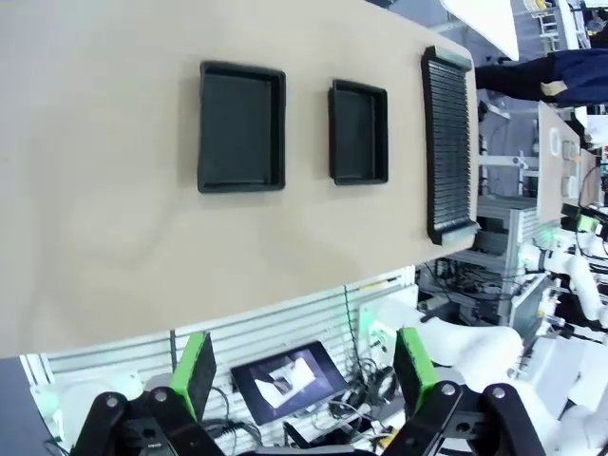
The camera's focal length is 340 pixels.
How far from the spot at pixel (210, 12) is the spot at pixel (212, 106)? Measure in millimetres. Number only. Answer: 156
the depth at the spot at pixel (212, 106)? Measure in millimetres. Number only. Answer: 469
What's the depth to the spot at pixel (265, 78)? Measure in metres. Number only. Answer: 0.496
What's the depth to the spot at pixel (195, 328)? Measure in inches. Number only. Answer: 25.6
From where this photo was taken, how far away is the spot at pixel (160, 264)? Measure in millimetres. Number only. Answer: 463
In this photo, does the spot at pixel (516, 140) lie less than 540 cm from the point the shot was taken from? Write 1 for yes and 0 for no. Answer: 1
